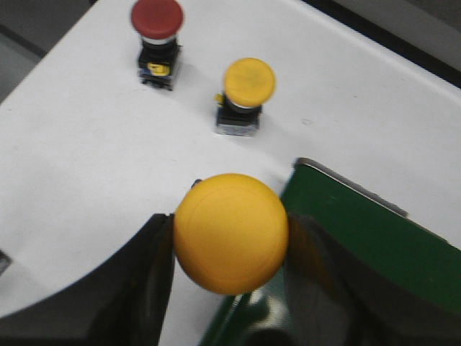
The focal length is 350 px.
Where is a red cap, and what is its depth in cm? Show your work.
Pixel: (155, 18)
Endpoints: (131, 19), (182, 19)
Apparent span = 182 - 131 = 51 px
Actual span ≈ 3.6 cm
Distance from the camera = focal length · actual span / apparent span = 350 · 3.6 / 51 = 24.7 cm
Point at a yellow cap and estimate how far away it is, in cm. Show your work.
Pixel: (250, 78)
Endpoints: (224, 82), (274, 82)
Apparent span = 274 - 224 = 50 px
Actual span ≈ 3.6 cm
Distance from the camera = focal length · actual span / apparent span = 350 · 3.6 / 50 = 25.2 cm
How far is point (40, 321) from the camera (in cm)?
6.0
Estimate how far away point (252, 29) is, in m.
0.350
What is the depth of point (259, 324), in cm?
20.7
